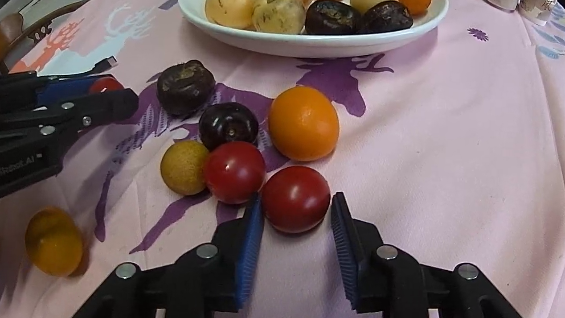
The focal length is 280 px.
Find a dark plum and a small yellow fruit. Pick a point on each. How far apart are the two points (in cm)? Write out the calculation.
Dark plum: at (228, 127), depth: about 13.4 cm
Small yellow fruit: at (185, 167), depth: about 12.2 cm
Difference in the image plane: about 2.7 cm
Depth difference = 13.4 - 12.2 = 1.2 cm
Straight-line distance = sqrt(difference in the image plane^2 + depth difference^2) = sqrt(2.7^2 + 1.2^2) = 3.0 cm
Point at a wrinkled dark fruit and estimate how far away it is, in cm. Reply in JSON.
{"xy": [185, 87], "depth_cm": 15.8}
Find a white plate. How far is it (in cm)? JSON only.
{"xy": [292, 43], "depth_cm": 15.6}
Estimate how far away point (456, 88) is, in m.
0.18
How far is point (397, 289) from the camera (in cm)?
6.1
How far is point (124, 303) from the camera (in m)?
0.05
